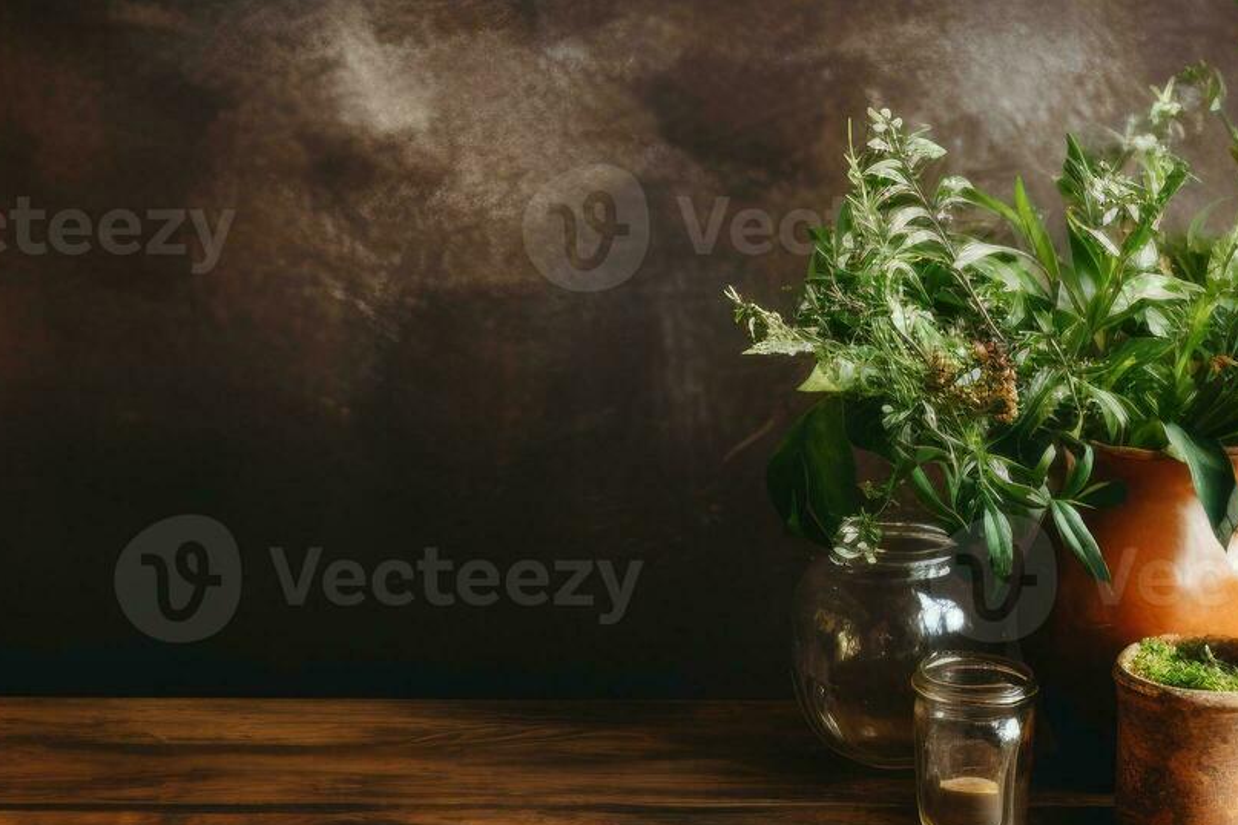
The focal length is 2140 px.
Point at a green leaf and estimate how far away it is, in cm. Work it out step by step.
Pixel: (815, 474)
Edge pixels: (810, 542), (821, 402)
Span in pixels = sqrt((821 - 810)^2 + (542 - 402)^2) = 140 px
True span ≈ 8.6 cm
Depth = focal length * true span / span in pixels = 2140 * 8.6 / 140 = 131.5 cm
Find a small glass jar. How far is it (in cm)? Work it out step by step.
Pixel: (875, 635)
Edge pixels: (835, 750), (916, 523)
Span in pixels = sqrt((916 - 835)^2 + (750 - 523)^2) = 241 px
True span ≈ 14.9 cm
Depth = focal length * true span / span in pixels = 2140 * 14.9 / 241 = 132.3 cm
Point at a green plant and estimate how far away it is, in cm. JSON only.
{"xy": [1019, 342], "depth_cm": 124.9}
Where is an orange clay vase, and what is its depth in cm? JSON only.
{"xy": [1155, 585], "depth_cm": 128.7}
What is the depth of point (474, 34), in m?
1.469
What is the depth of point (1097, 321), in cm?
124.4
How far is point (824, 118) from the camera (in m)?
1.483
